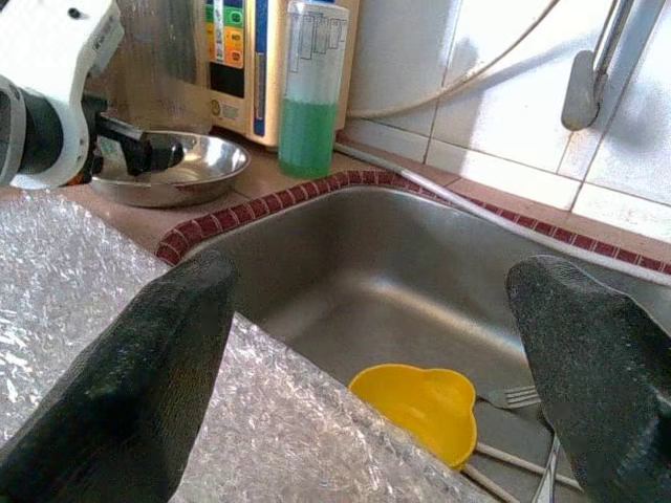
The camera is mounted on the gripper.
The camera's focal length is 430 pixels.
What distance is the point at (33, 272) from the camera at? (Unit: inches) Around 9.3 in
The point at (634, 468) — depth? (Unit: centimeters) Around 6.1 cm
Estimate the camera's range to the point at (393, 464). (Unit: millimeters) Around 158 mm
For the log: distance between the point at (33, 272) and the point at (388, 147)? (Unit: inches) Around 18.1 in
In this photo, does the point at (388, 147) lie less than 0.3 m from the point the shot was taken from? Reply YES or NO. NO
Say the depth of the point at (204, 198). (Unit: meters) Around 0.373 m
